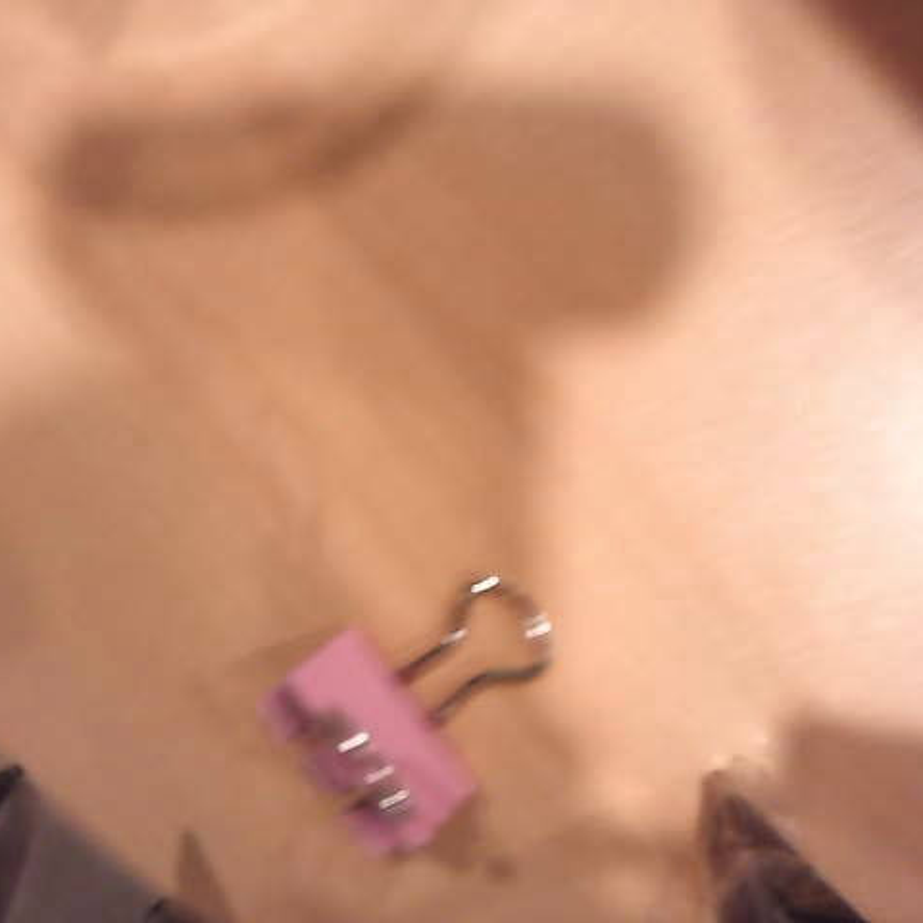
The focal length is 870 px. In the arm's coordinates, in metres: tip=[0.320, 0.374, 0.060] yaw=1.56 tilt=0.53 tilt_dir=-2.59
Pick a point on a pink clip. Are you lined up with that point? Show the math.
Pink clip: pixel (383, 750)
Spot straight below the gripper: (425, 732)
Error right in the picture ~ -0.005 m
Error up in the picture ~ -0.003 m
Picture right, in the arm's axes = (cos(yaw), sin(yaw)) = (cos(1.56), sin(1.56)) = (0.011, 1.000)
Picture up, in the arm's axes = (-sin(yaw), cos(yaw)) = (-1.000, 0.011)
Move = error right * picture right + error up * picture up = -0.005 * (0.011, 1.000) + (-0.003) * (-1.000, 0.011) = (0.003, -0.005) m
Goal = tip + move = (0.320, 0.374) + (0.003, -0.005) = (0.323, 0.369) m
Length of the move = sqrt(0.003**2 + (-0.005)**2) = 0.006 m
Lined up (within 0.02 m)? 0.006 < 0.02, so yes
